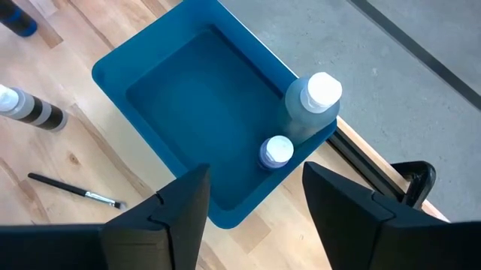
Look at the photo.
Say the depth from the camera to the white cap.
It's about 241 mm away.
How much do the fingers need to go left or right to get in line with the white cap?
About 25 mm right, I think.
